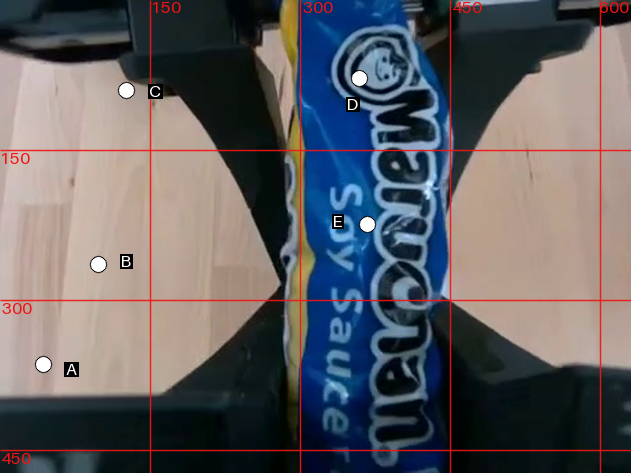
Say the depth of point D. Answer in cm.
Around 6.9 cm
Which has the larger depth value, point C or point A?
Point C
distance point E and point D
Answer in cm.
Around 2.4 cm
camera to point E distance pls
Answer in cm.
Around 6.7 cm
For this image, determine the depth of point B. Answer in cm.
Around 25.5 cm
